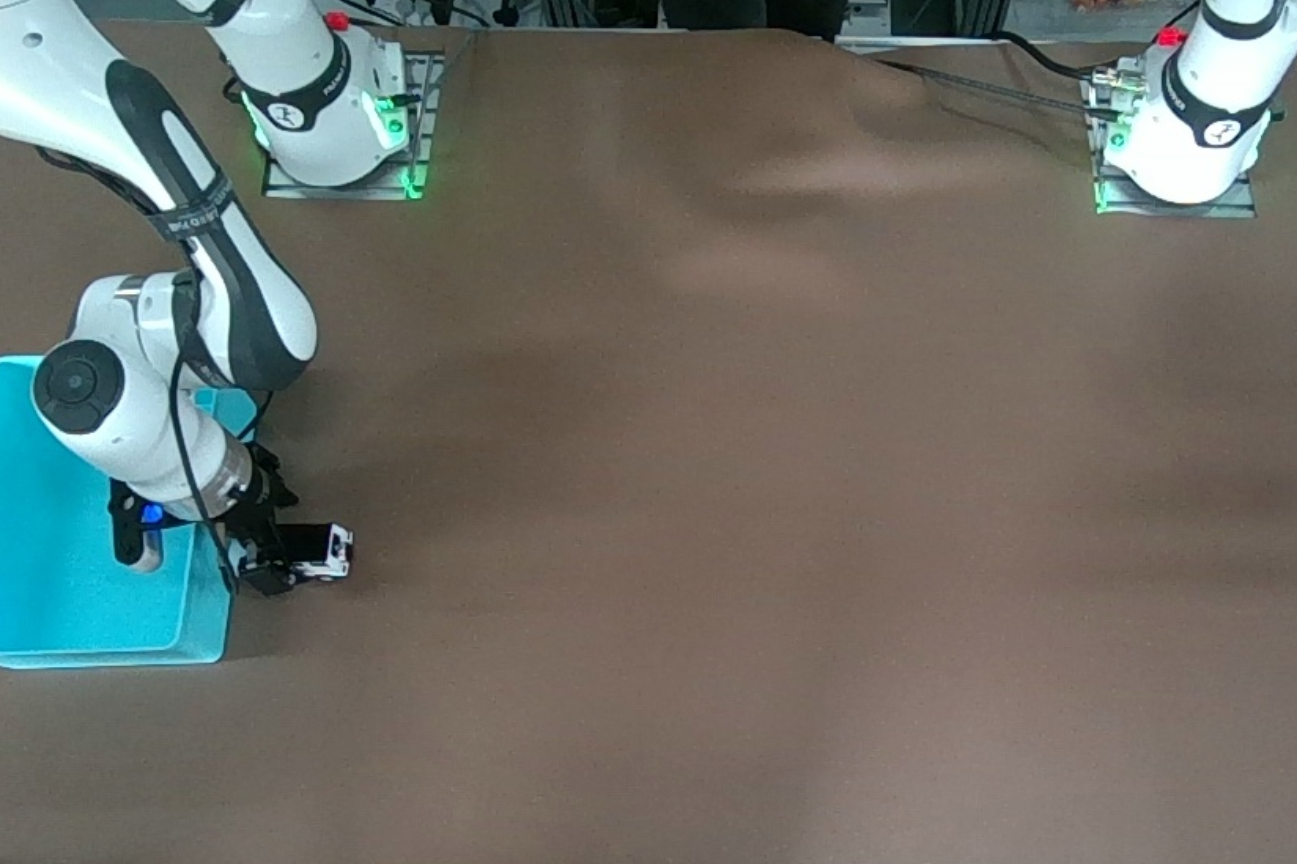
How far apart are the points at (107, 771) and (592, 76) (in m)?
0.978
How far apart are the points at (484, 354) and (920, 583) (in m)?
0.559
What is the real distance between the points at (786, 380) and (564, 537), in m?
0.308
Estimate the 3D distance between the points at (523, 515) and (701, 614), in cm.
22.5
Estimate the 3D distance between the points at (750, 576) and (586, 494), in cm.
20.3
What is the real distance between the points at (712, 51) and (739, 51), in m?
0.034
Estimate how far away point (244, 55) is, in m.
1.079
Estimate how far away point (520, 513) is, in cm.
112.1
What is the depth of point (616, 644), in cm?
107.1
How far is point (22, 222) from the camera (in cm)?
124.3
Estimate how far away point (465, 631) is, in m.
1.076
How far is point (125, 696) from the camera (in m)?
1.054
